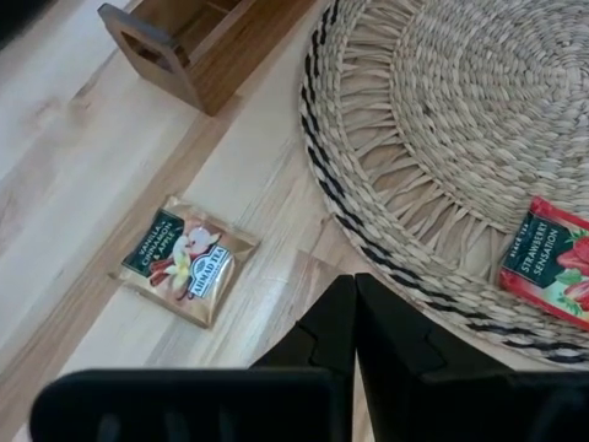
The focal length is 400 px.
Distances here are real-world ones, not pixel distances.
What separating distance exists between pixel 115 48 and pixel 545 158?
336 mm

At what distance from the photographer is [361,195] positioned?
25.3cm

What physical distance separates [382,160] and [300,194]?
0.06m

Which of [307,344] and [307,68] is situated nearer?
[307,344]

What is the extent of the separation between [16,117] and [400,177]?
296 millimetres

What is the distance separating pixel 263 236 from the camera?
0.26 metres

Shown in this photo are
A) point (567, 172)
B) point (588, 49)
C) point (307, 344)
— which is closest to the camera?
point (307, 344)

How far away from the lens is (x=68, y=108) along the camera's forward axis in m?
0.32

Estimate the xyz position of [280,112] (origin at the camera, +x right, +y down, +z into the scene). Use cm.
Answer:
(-1.0, -7.8, 28.9)

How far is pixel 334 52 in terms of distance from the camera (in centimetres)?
29.7

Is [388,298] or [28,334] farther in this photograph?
[28,334]

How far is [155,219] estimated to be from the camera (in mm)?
269

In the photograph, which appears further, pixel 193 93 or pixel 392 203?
pixel 193 93

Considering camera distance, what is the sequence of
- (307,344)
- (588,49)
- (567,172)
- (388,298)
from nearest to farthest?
(307,344)
(388,298)
(567,172)
(588,49)

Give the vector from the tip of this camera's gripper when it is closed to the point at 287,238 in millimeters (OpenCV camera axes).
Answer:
(-21, -9, 145)

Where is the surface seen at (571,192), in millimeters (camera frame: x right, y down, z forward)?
(172, -18, 235)

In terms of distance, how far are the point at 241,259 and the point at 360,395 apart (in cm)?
10.6

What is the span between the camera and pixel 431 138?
0.26 metres

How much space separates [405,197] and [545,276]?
0.301 feet

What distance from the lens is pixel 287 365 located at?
0.198 feet

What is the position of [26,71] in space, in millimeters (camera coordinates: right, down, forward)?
(-218, -122, 337)

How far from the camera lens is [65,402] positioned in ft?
0.12

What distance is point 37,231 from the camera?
280mm

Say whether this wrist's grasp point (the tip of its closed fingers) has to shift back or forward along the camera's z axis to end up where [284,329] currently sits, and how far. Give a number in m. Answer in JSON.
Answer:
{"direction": "forward", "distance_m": 0.125}

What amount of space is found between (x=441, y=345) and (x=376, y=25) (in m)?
0.29

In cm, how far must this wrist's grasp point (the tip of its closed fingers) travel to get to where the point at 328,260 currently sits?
13.6

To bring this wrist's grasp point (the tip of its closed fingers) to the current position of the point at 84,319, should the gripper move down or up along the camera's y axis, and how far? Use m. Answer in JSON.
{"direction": "down", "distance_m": 0.041}
